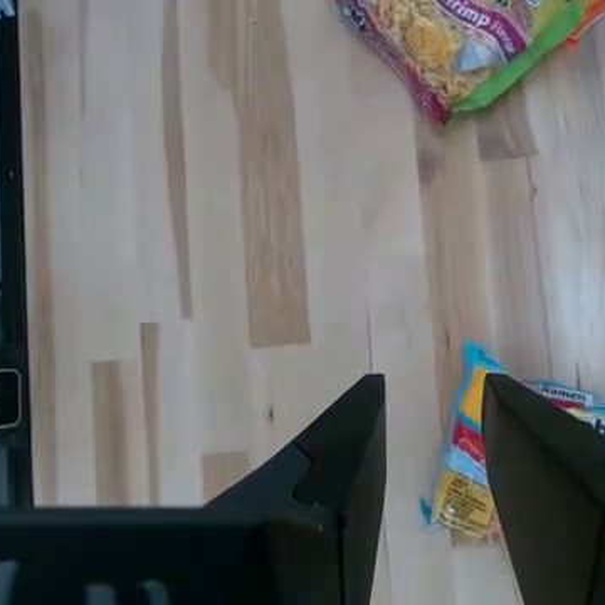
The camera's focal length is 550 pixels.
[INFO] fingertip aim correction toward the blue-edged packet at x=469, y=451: Right: 4.3 cm; down: 14.7 cm
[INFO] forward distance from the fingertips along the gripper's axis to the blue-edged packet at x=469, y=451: 18.7 cm
